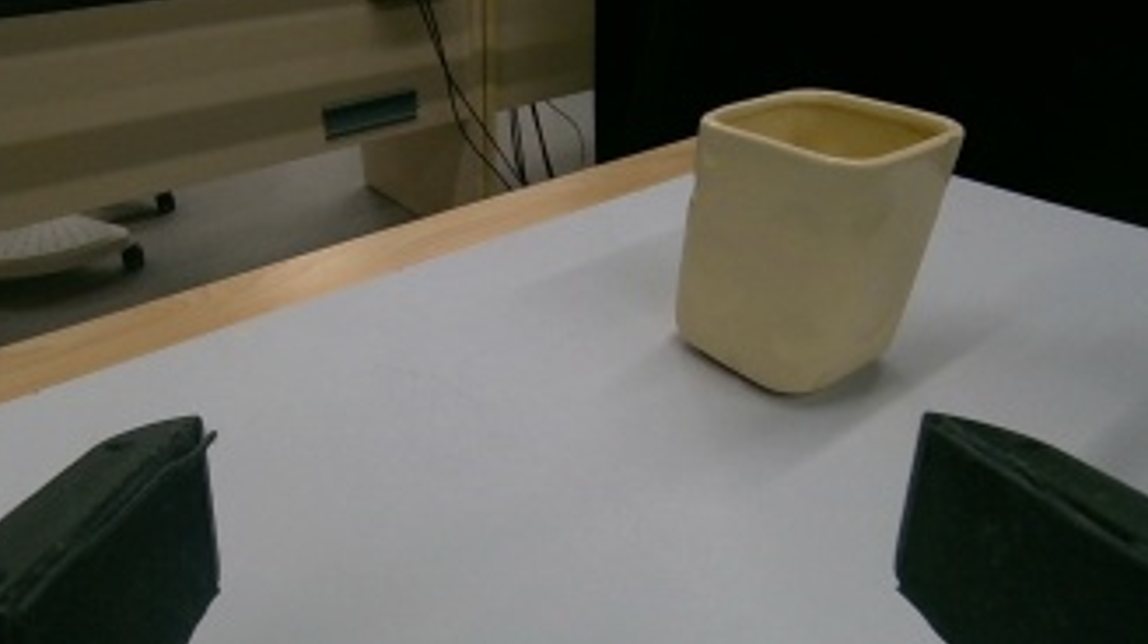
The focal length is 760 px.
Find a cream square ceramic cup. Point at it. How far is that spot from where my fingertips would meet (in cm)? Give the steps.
Where the fingertips would meet: pixel (542, 446), depth ≈ 11.2 cm
Cream square ceramic cup: pixel (824, 166), depth ≈ 26.8 cm
Forward = object depth − fingertip depth = 26.8 − 11.2 = 15.6 cm
Right of the fingertips ≈ 11.5 cm
Down from the fingertips ≈ -9.0 cm
Straight-line distance = √(forward² + right² + down²) = √(15.6² + 11.5² + (-9.0)²) = 21.4 cm
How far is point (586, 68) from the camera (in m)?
1.67
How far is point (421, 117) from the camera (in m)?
1.54
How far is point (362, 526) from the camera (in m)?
0.28
